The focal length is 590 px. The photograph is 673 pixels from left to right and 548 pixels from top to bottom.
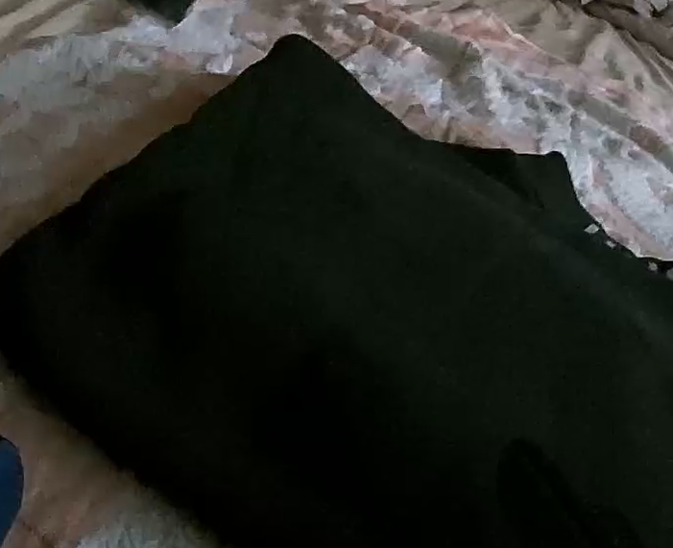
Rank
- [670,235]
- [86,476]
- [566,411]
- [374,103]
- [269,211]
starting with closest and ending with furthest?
[86,476] → [566,411] → [269,211] → [374,103] → [670,235]

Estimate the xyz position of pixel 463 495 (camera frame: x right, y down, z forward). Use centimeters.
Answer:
(3.6, 5.9, 15.0)

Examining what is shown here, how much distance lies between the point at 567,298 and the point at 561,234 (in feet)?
0.179

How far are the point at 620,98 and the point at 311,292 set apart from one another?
18.31 inches

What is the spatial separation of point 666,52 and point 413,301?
2.721 feet

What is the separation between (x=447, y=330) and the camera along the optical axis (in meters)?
0.194

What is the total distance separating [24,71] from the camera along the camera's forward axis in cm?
29.8

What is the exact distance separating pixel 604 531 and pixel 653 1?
1018mm

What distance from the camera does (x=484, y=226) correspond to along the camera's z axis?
247 mm

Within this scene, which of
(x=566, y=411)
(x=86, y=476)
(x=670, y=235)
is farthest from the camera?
(x=670, y=235)

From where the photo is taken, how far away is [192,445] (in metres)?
0.151

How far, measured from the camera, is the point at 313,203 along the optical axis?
8.57 inches

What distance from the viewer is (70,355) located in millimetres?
157

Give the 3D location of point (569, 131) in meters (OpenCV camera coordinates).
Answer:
(0.177, -0.106, 0.410)

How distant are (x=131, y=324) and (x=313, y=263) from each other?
62 mm

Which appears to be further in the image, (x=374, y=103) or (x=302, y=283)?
(x=374, y=103)

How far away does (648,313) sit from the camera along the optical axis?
0.247 m

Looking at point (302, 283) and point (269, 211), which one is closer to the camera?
point (302, 283)

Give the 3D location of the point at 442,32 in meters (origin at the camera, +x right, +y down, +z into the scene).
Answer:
(0.092, -0.199, 0.457)

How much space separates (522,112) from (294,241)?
0.284m

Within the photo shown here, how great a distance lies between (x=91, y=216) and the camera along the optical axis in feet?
0.632

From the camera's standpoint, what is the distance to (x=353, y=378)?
0.165 metres

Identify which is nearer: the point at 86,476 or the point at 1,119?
the point at 86,476
